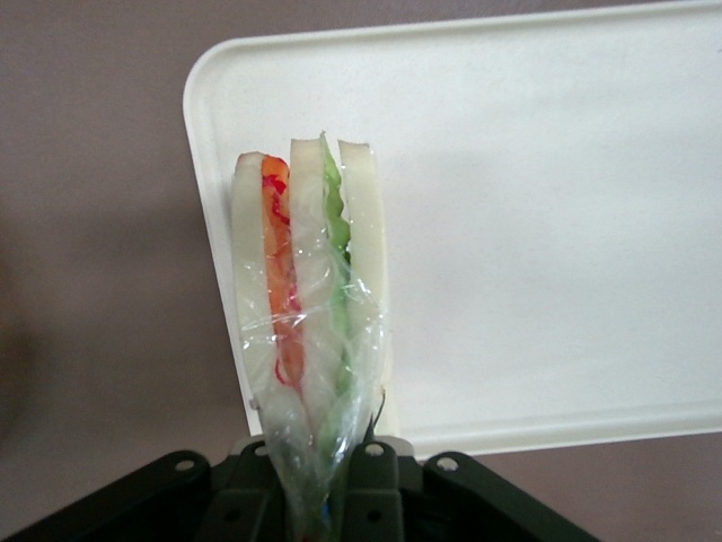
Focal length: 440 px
What's the straight distance from the spot at pixel (126, 388) over to the spot at pixel (381, 85) (inches)? Number only. 10.0
is there a wrapped sandwich here
(yes/no) yes
